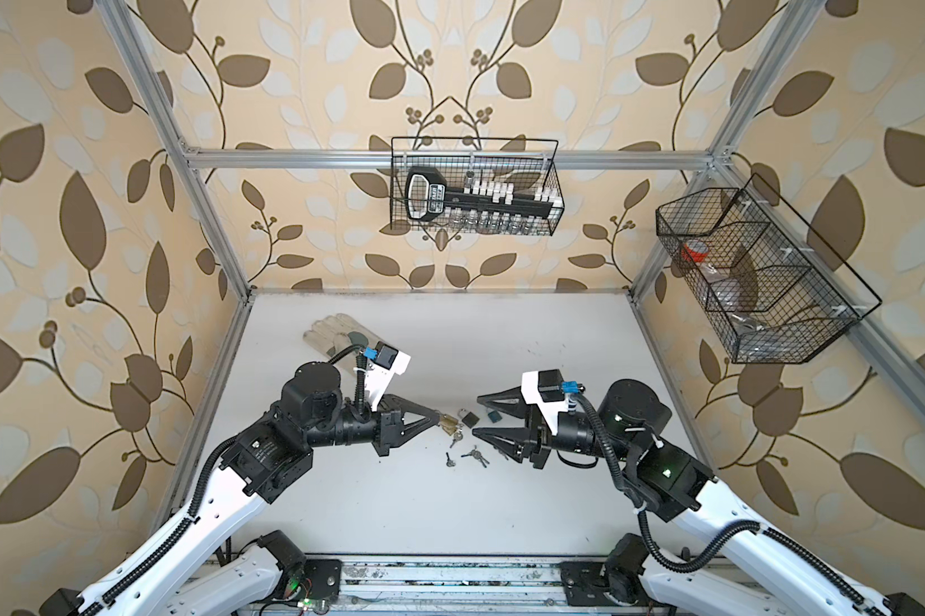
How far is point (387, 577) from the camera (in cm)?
76.3
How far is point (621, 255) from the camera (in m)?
1.17
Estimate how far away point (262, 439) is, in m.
0.50
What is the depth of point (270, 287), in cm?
127.0
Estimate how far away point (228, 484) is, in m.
0.47
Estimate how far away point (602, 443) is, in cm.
40.7
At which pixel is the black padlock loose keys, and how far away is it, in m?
(476, 453), 0.907 m
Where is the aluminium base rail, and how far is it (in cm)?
(369, 584), 76.3 cm
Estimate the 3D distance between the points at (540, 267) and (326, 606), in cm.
97.4
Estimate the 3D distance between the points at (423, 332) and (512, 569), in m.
0.60
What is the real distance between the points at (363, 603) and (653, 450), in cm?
55.3
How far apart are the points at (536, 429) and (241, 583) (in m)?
0.46
